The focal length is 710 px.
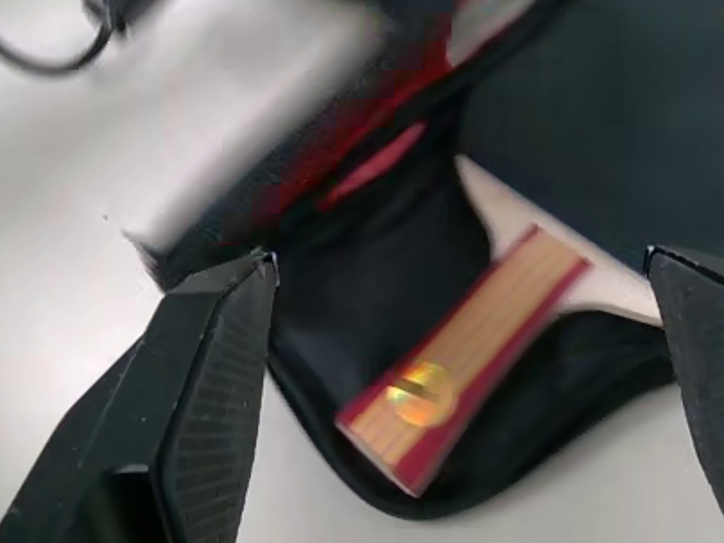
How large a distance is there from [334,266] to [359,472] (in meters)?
0.072

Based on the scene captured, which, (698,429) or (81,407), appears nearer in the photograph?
(81,407)

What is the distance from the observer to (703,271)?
89 millimetres

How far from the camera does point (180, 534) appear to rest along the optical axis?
66mm

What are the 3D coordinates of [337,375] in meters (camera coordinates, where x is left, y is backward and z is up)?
(0.008, -0.246, -0.035)

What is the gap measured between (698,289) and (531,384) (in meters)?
0.152

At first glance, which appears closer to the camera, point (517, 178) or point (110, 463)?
point (110, 463)

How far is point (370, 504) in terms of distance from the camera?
239 millimetres

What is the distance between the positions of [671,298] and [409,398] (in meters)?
0.133

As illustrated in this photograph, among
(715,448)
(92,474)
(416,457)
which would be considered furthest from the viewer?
(416,457)

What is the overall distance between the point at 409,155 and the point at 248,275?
0.192 metres

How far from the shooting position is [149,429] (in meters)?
0.065

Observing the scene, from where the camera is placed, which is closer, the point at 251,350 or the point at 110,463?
the point at 110,463

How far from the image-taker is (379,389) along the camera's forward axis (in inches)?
9.07

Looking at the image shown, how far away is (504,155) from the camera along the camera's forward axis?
0.905ft

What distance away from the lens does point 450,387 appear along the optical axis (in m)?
0.227

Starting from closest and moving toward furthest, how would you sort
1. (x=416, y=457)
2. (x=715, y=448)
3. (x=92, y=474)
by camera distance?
(x=92, y=474)
(x=715, y=448)
(x=416, y=457)

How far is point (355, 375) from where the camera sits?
24.6cm

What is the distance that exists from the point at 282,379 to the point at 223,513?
17.1 cm

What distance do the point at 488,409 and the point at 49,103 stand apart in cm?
24.0

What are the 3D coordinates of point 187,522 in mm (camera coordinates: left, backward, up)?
(16, -67, -23)

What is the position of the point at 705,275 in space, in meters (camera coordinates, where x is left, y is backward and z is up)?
(-0.043, -0.088, 0.000)

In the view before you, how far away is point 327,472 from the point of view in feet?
0.809
